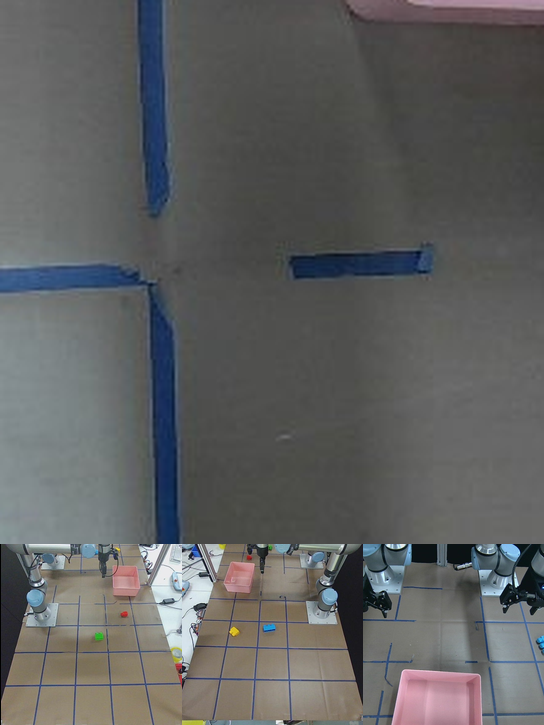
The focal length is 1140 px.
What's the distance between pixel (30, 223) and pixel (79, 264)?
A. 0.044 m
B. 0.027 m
B

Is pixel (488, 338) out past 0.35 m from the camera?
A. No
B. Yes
B

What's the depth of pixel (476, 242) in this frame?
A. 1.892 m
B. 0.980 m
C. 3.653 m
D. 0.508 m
D

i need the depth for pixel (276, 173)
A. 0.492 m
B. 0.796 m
A

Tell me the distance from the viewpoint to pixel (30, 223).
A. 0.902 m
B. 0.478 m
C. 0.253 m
B

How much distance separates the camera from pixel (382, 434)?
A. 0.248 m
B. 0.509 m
B

